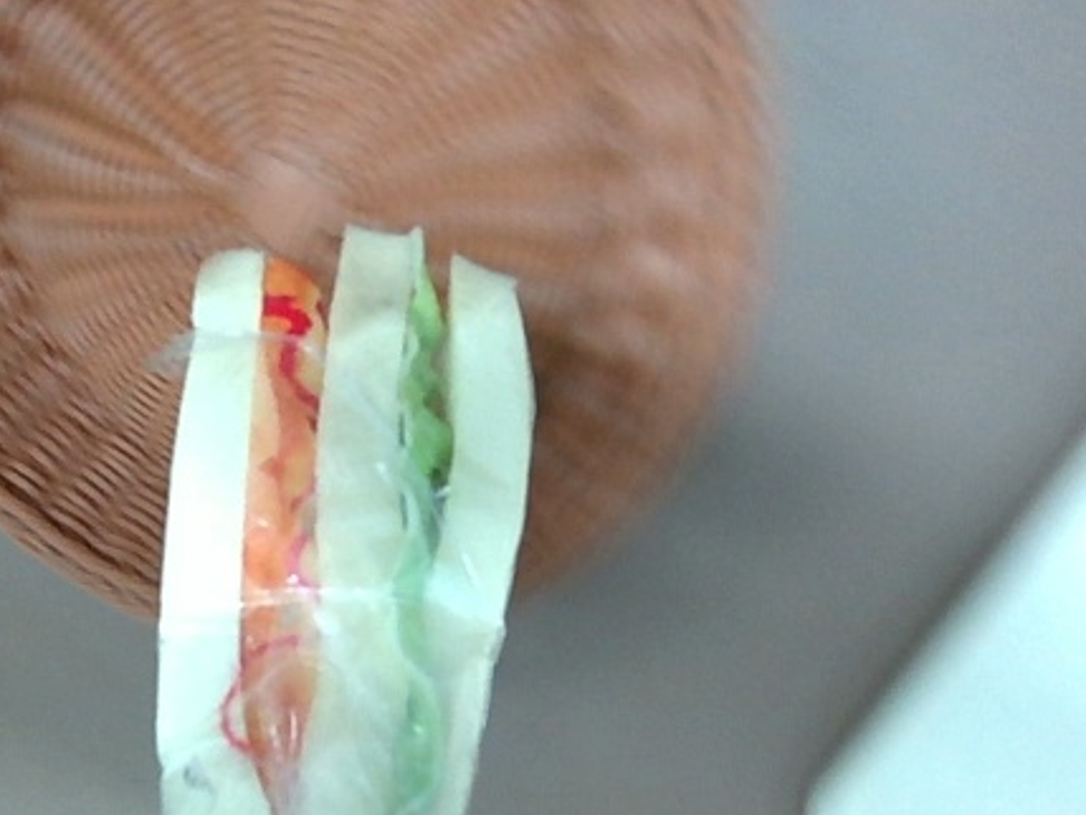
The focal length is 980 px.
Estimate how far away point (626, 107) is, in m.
0.29
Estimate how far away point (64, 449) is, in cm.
36.1
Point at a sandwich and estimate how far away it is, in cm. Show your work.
Position in the image: (337, 669)
Endpoints: (158, 663), (488, 693)
Size in pixels = √((488 - 158)² + (693 - 663)²) = 331 px
Real size ≈ 4.1 cm
Distance from the camera = focal length · real size / size in pixels = 980 · 4.1 / 331 = 12.1 cm
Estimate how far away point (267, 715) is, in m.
0.12
